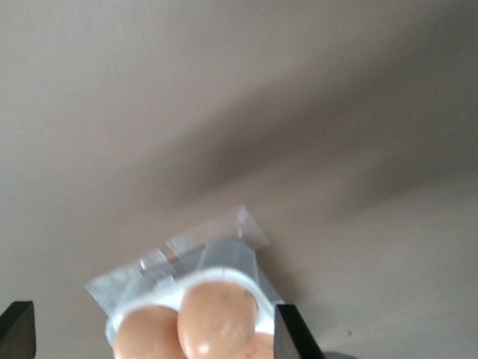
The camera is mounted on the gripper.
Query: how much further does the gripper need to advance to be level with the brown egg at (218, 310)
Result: roughly 44 millimeters
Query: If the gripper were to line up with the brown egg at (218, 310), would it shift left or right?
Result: right
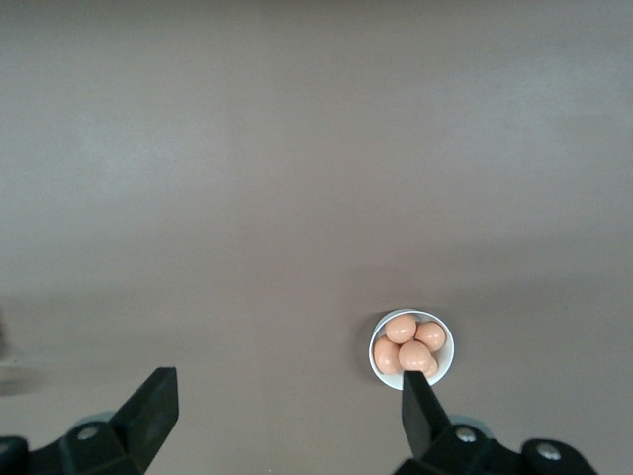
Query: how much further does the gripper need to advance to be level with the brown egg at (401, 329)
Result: roughly 346 millimeters
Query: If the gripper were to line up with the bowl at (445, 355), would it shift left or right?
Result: right
